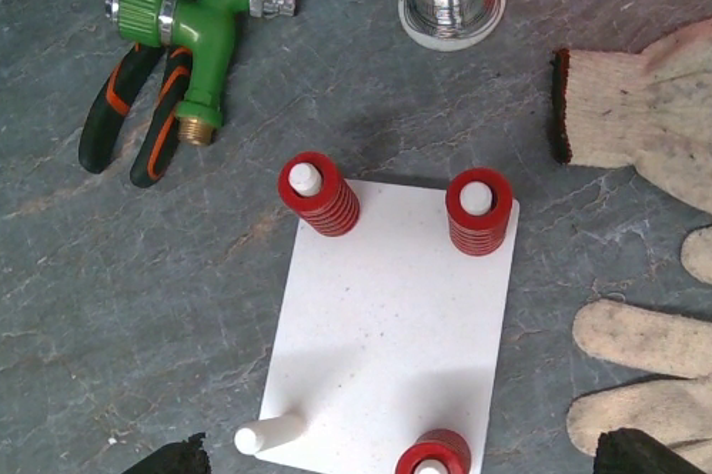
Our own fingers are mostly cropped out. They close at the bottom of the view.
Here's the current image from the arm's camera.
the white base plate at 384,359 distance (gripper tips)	19.9 cm
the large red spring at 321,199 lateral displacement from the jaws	3.3 cm to the left
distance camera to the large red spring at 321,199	26.0 cm
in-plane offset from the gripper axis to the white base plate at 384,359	0.3 cm to the left / 10.0 cm down
